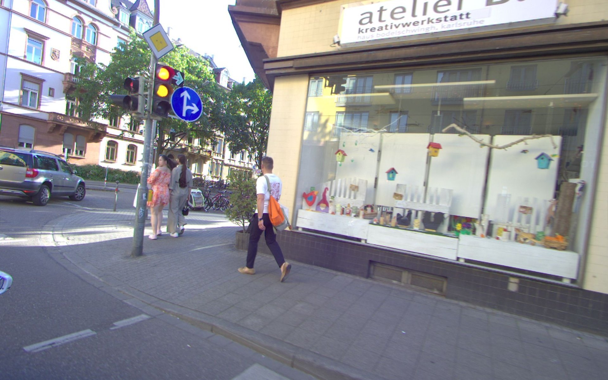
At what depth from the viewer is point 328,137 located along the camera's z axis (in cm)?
637

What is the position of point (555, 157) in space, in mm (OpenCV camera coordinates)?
(3372, -534, 4215)

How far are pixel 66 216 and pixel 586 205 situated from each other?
11.4m

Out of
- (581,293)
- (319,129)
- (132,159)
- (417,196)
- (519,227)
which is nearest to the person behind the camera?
(581,293)

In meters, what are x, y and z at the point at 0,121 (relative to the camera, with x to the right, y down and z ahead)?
(-27.12, -6.58, 27.82)

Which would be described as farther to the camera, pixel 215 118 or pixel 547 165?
pixel 215 118

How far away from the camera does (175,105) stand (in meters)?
5.46

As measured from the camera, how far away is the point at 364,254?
494 cm

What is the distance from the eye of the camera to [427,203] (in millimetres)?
5019

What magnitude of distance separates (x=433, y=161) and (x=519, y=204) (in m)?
1.36

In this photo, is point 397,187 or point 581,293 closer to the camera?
point 581,293

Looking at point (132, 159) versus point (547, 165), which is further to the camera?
point (132, 159)

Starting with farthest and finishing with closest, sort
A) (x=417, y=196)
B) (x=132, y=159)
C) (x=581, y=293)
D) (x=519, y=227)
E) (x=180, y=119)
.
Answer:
(x=132, y=159) > (x=180, y=119) > (x=417, y=196) > (x=519, y=227) > (x=581, y=293)

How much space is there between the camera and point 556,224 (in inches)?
161

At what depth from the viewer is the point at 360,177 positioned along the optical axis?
5.79 meters

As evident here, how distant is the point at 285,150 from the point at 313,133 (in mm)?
601

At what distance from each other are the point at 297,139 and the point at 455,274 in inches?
128

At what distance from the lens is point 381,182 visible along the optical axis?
221 inches

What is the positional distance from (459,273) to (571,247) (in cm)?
139

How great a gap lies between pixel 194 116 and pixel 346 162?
115 inches

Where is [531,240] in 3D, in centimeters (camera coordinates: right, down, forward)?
(299, 54, 412)

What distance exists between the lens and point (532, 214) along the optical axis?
4.32 metres

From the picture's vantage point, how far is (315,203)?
18.7 ft
